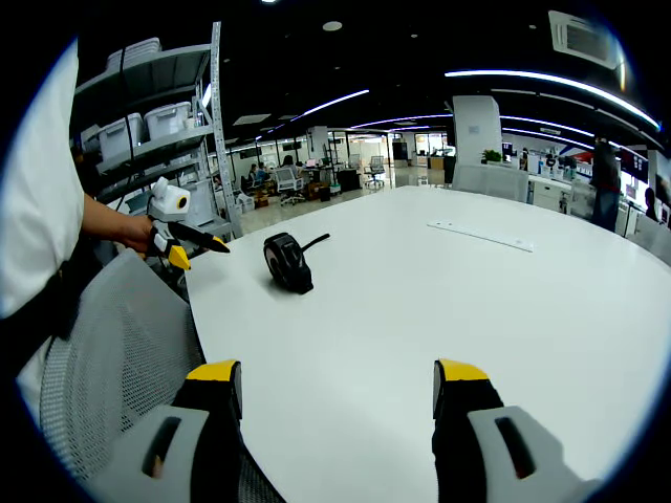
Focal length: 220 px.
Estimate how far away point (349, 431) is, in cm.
14.7
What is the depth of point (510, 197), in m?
0.830
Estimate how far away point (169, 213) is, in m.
0.315
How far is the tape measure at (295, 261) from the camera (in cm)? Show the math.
True size ~ 8.4 cm
Endpoints: (294, 292), (296, 240)
Apparent size = sqrt((296 - 294)**2 + (292 - 240)**2) = 52 px
Depth = focal length * true size / apparent size = 220 * 8.4 / 52 = 35.5 cm
